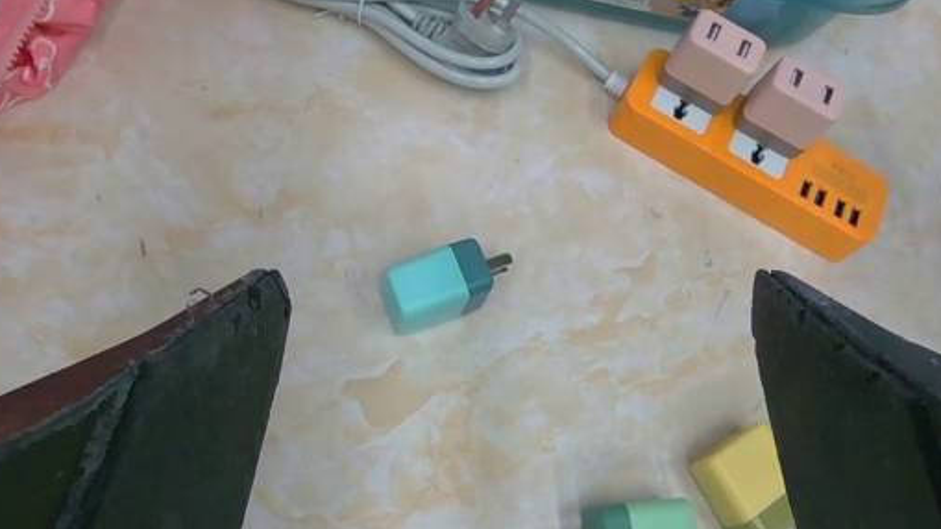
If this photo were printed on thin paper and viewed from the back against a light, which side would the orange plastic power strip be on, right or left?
left
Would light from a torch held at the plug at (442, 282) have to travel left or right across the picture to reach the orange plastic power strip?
right
